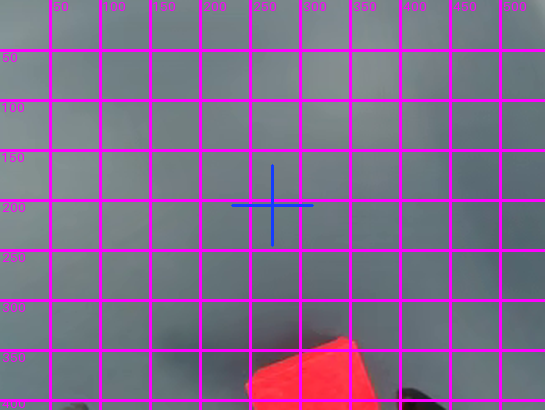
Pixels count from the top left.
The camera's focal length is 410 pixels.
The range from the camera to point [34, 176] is 176 mm.
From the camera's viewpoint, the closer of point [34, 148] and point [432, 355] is point [432, 355].
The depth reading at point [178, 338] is 158 mm.
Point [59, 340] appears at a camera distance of 162 mm.
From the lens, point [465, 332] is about 149 mm away.
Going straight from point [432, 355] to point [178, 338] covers 99 mm.
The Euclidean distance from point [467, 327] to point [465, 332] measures 2 mm.
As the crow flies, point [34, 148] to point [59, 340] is 75 mm.
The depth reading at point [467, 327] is 149 mm.
